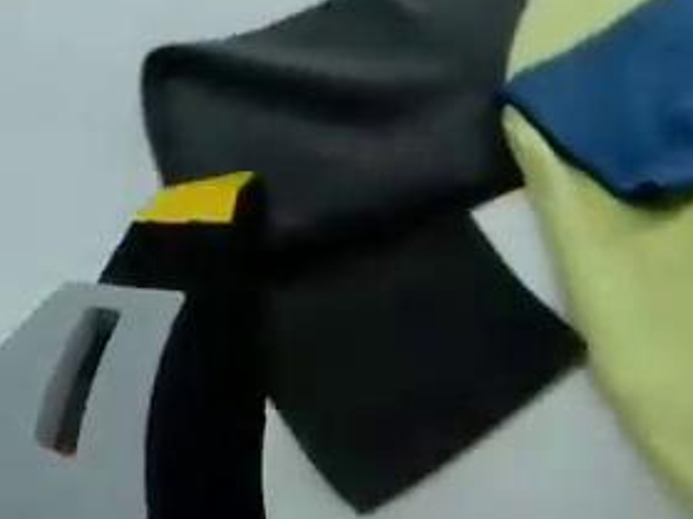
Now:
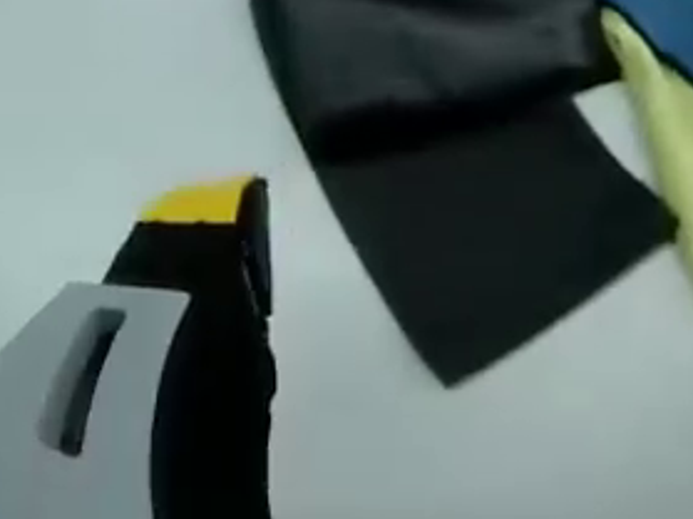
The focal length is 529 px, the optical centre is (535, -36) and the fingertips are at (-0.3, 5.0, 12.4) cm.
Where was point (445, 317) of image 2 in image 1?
[354, 448]
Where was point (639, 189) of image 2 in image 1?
[545, 314]
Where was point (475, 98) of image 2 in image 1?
[366, 217]
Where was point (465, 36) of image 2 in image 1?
[357, 145]
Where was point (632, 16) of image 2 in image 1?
[534, 114]
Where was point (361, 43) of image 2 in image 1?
[251, 160]
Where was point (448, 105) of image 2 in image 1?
[338, 227]
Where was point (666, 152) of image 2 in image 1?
[574, 270]
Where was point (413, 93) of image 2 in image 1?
[303, 215]
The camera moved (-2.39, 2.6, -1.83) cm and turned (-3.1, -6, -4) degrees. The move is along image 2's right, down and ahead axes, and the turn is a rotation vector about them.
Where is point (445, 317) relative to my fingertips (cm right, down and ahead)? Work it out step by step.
In image 1: (354, 448)
Lens distortion: too large to triangulate
Depth ≈ 12.5 cm
Right of the camera ≈ -2.6 cm
Down from the camera ≈ 10.1 cm
Offset = (right, down, depth) − fingertips = (-2.6, 10.1, 12.5) − (-0.3, 5.0, 12.4) = (-2.3, 5.1, 0.1) cm
If I closed now, would that point be between the fingertips? no
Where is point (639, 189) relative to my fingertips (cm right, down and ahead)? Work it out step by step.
In image 1: (545, 314)
Lens distortion: too large to triangulate
Depth ≈ 16.6 cm
Right of the camera ≈ 3.5 cm
Down from the camera ≈ 7.7 cm
Offset = (right, down, depth) − fingertips = (3.5, 7.7, 16.6) − (-0.3, 5.0, 12.4) = (3.8, 2.7, 4.2) cm
If I closed now, would that point be between the fingertips? no
